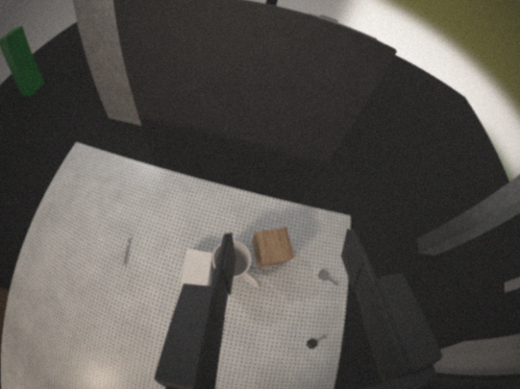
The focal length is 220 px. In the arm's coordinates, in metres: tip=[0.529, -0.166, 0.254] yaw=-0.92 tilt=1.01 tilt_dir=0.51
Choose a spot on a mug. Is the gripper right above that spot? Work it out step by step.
Mug: at (239, 263)
Where the gripper would land if lowered vertically: (243, 284)
Offset right in the image ≈ -0.009 m
Offset up in the image ≈ 0.043 m
Image right, in the arm's axes = (cos(yaw), sin(yaw)) = (cos(-0.92), sin(-0.92)) = (0.606, -0.796)
Image up, in the arm's axes = (-sin(yaw), cos(yaw)) = (0.796, 0.606)
Move = offset right * image right + offset up * image up = -0.009 * (0.606, -0.796) + 0.043 * (0.796, 0.606) = (0.029, 0.033) m
New position = tip + move = (0.529, -0.166) + (0.029, 0.033) = (0.558, -0.133) m
Length of the move = sqrt(0.029^2 + 0.033^2) = 0.044 m
Lined up (within 0.02 m)? 0.044 >= 0.02, so no
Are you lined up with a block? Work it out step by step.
Block: at (272, 247)
Where the gripper would land if lowered vertically: (243, 284)
Offset right in the image ≈ 0.047 m
Offset up in the image ≈ 0.067 m
Image right, in the arm's axes = (cos(yaw), sin(yaw)) = (cos(-0.92), sin(-0.92)) = (0.606, -0.796)
Image up, in the arm's axes = (-sin(yaw), cos(yaw)) = (0.796, 0.606)
Move = offset right * image right + offset up * image up = 0.047 * (0.606, -0.796) + 0.067 * (0.796, 0.606) = (0.082, 0.003) m
New position = tip + move = (0.529, -0.166) + (0.082, 0.003) = (0.611, -0.163) m
Length of the move = sqrt(0.082^2 + 0.003^2) = 0.082 m
Lined up (within 0.02 m)? 0.082 >= 0.02, so no
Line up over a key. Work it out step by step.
Key: at (325, 276)
Where the gripper would land if lowered vertically: (243, 284)
Offset right in the image ≈ 0.176 m
Offset up in the image ≈ 0.015 m
Image right, in the arm's axes = (cos(yaw), sin(yaw)) = (cos(-0.92), sin(-0.92)) = (0.606, -0.796)
Image up, in the arm's axes = (-sin(yaw), cos(yaw)) = (0.796, 0.606)
Move = offset right * image right + offset up * image up = 0.176 * (0.606, -0.796) + 0.015 * (0.796, 0.606) = (0.119, -0.131) m
New position = tip + move = (0.529, -0.166) + (0.119, -0.131) = (0.648, -0.297) m
Length of the move = sqrt(0.119^2 + (-0.131)^2) = 0.177 m
Lined up already (within 0.02 m)? 0.177 >= 0.02, so no
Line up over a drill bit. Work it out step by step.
Drill bit: at (126, 251)
Where the gripper would land if lowered vertically: (243, 284)
Offset right in the image ≈ -0.254 m
Offset up in the image ≈ 0.040 m
Image right, in the arm's axes = (cos(yaw), sin(yaw)) = (cos(-0.92), sin(-0.92)) = (0.606, -0.796)
Image up, in the arm's axes = (-sin(yaw), cos(yaw)) = (0.796, 0.606)
Move = offset right * image right + offset up * image up = -0.254 * (0.606, -0.796) + 0.040 * (0.796, 0.606) = (-0.122, 0.226) m
New position = tip + move = (0.529, -0.166) + (-0.122, 0.226) = (0.407, 0.060) m
Length of the move = sqrt((-0.122)^2 + 0.226^2) = 0.257 m
Lined up already (within 0.02 m)? 0.257 >= 0.02, so no
